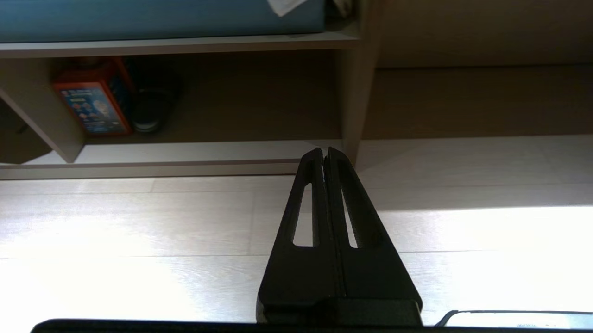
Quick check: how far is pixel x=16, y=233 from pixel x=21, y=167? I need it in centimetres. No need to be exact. 20
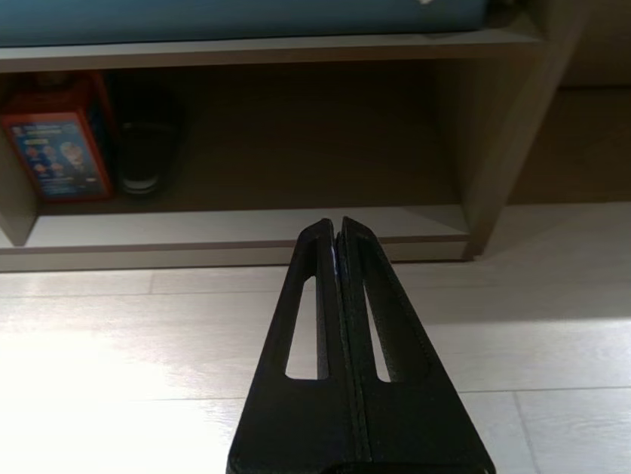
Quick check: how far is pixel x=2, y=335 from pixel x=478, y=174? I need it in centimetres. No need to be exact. 85
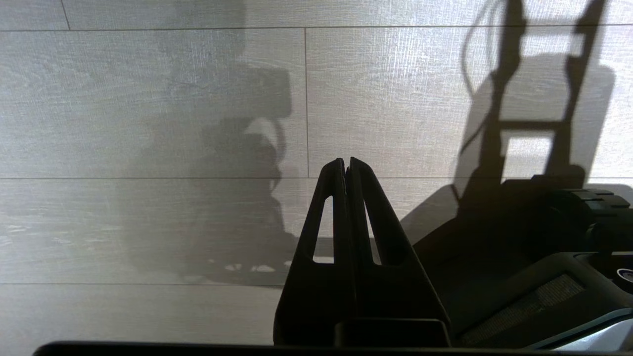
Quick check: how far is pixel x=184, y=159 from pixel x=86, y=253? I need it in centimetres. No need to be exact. 26
